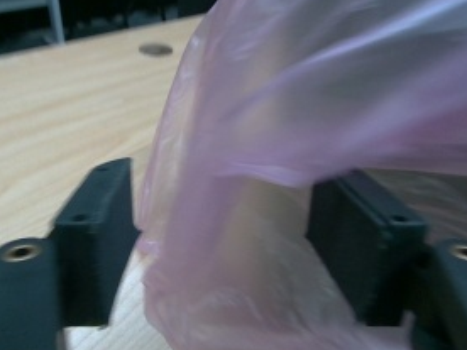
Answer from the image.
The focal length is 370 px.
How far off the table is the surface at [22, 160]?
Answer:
0.0 cm
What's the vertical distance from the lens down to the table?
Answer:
20.1 cm
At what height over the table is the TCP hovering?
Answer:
12.2 cm
